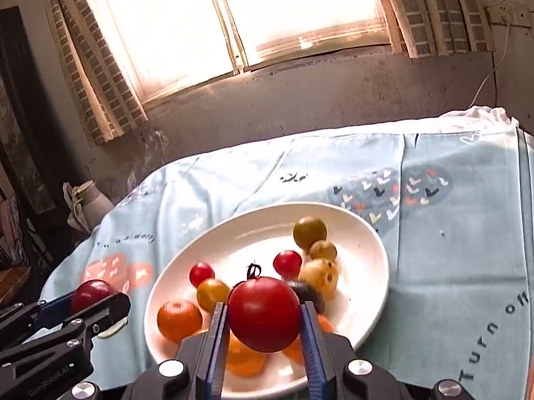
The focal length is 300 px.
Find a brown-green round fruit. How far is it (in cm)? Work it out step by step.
Position in the image: (310, 228)
Edge pixels: (295, 242), (322, 221)
Apparent size = √((322 - 295)² + (242 - 221)²) = 34 px
Actual size ≈ 3.8 cm
Depth = focal length · actual size / apparent size = 300 · 3.8 / 34 = 33.5 cm
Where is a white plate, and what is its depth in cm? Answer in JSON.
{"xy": [250, 237], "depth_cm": 38.7}
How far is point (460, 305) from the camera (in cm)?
21.6
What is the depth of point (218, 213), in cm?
45.8
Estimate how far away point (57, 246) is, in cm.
162.6
